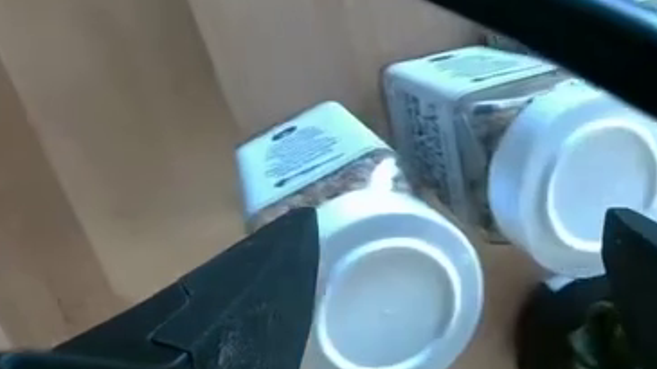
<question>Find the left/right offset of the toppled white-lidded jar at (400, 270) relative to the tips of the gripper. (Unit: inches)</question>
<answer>left: 0.4</answer>
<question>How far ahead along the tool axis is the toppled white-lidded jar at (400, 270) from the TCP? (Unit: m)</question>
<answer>0.016</answer>
